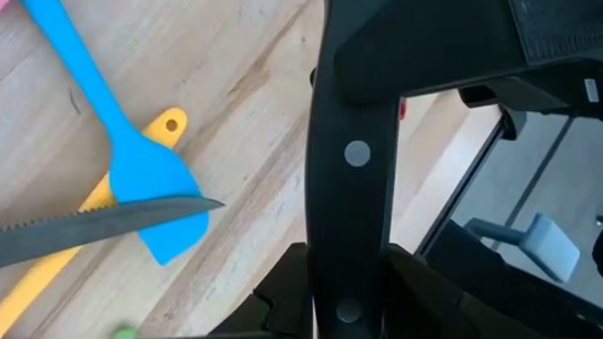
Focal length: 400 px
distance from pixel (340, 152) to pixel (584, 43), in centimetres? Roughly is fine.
approx. 5 cm
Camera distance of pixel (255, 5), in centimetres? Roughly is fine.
approx. 23 cm
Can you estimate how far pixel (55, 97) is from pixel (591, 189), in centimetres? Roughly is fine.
approx. 266 cm
